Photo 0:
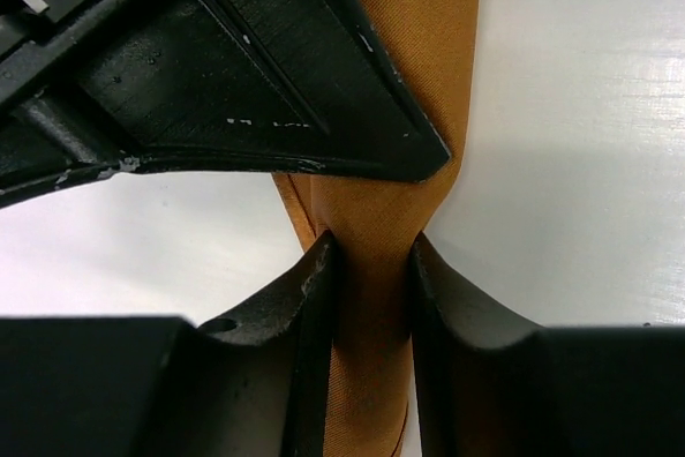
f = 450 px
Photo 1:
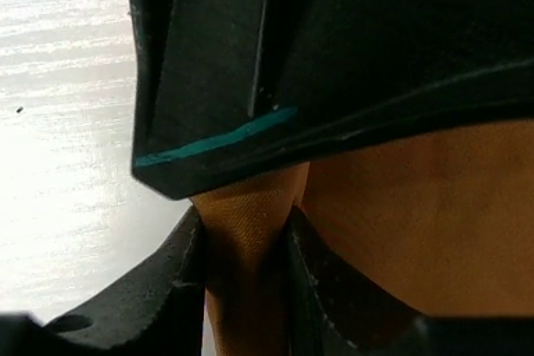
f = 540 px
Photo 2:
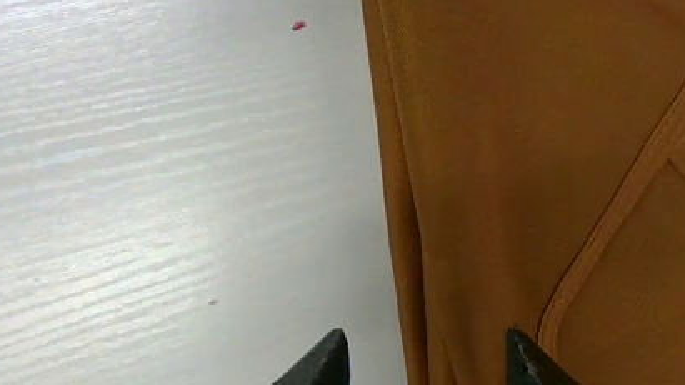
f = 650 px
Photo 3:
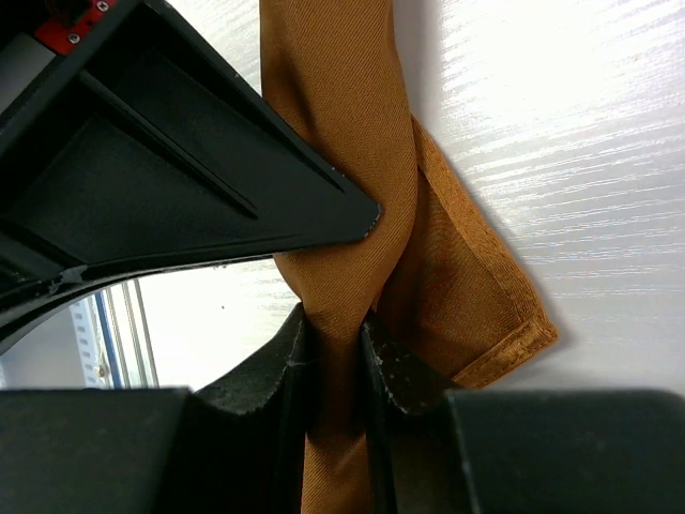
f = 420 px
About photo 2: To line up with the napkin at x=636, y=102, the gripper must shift right.
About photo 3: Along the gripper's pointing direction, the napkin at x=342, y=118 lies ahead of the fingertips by 2.9 cm.
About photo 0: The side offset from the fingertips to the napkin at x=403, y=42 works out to 1.0 cm to the right.
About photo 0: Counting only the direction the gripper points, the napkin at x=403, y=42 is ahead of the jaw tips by 2.7 cm.
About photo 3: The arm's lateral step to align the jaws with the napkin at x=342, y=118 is 0.3 cm to the right.
